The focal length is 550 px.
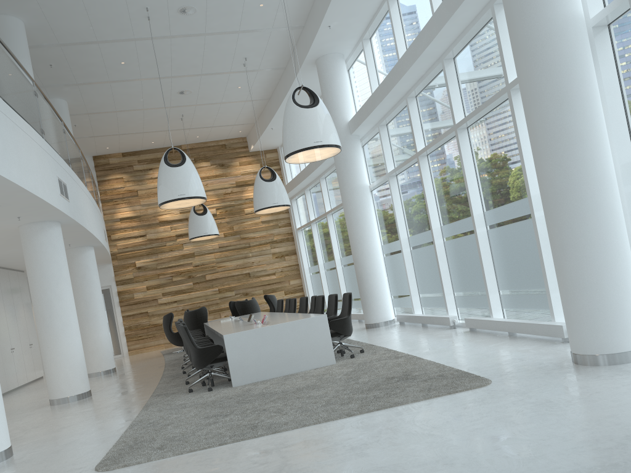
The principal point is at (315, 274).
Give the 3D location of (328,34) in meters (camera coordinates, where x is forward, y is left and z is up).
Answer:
(11.13, -0.27, 4.90)

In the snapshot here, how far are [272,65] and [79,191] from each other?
5.73 meters

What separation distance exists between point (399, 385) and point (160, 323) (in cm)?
1396

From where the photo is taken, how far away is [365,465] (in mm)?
3505

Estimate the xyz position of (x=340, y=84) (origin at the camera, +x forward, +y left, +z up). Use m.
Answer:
(12.10, -0.55, 4.21)

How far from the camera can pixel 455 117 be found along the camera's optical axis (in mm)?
8357

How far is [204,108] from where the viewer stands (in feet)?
51.2

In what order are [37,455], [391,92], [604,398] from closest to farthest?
[604,398] → [37,455] → [391,92]

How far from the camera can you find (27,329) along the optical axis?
49.0 ft

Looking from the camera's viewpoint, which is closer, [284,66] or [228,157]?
[284,66]

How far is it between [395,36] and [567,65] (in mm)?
5686

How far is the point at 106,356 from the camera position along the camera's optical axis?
1299cm

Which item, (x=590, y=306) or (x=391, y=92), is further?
(x=391, y=92)

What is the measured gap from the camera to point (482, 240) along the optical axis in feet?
27.3

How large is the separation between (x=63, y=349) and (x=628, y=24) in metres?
9.00

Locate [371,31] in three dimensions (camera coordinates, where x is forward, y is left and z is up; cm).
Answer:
(1118, -114, 498)

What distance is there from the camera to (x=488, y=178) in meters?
8.01

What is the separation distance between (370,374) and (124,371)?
27.5 ft

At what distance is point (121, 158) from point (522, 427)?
17254 mm

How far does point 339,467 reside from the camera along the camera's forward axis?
355cm

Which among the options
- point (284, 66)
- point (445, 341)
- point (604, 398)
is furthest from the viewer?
point (284, 66)

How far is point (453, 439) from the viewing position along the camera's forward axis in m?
3.68

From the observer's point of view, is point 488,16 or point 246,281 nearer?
point 488,16
